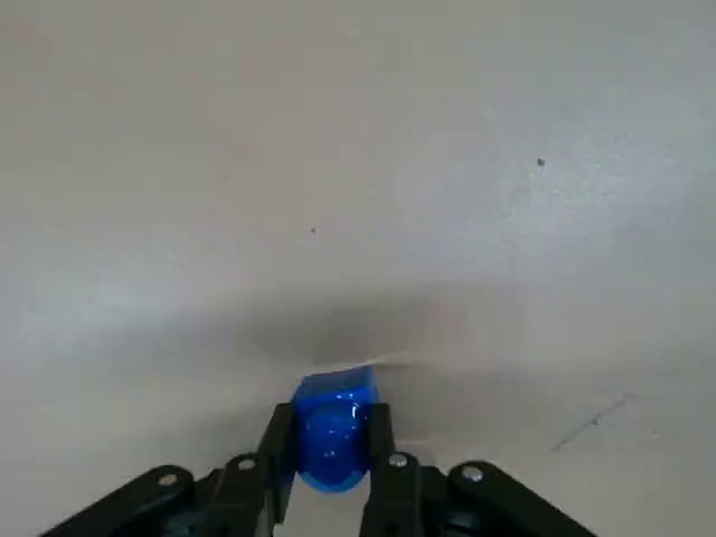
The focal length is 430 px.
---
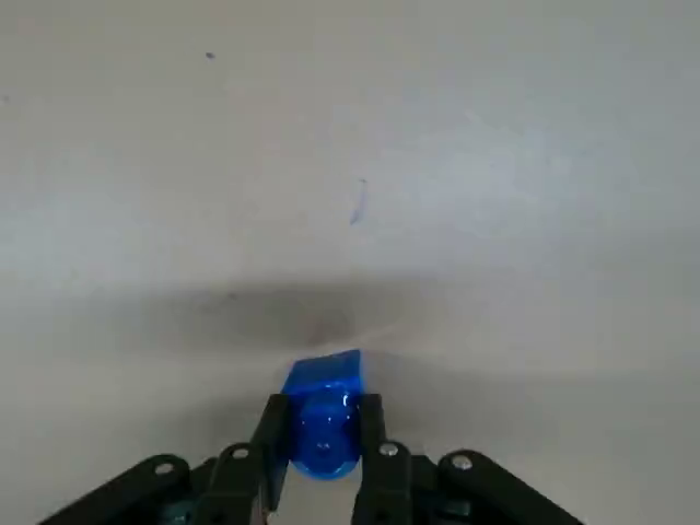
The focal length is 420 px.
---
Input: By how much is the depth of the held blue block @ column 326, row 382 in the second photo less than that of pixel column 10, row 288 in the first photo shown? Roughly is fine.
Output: 7 centimetres.
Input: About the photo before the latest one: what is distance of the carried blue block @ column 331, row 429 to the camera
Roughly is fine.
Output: 14 centimetres.
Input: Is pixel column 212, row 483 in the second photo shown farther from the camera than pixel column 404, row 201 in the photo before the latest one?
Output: No.
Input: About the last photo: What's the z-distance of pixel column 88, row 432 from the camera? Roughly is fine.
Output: 21 centimetres.
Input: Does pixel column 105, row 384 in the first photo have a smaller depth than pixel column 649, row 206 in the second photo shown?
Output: No.
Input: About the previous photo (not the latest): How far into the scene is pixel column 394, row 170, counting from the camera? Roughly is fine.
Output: 19 centimetres.
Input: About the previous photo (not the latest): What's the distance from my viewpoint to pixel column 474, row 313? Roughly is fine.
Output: 19 centimetres.
